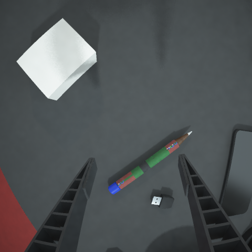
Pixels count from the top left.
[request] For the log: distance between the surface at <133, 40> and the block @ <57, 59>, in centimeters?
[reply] Estimated: 10 centimeters.
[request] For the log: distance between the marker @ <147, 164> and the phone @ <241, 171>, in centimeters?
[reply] Estimated: 16 centimeters.
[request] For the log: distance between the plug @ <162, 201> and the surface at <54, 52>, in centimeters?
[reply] Estimated: 22 centimeters.
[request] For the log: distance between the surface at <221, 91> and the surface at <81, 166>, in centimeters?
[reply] Estimated: 22 centimeters.
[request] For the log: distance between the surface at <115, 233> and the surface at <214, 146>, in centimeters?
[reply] Estimated: 19 centimeters.
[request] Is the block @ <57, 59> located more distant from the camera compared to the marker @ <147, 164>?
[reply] No.
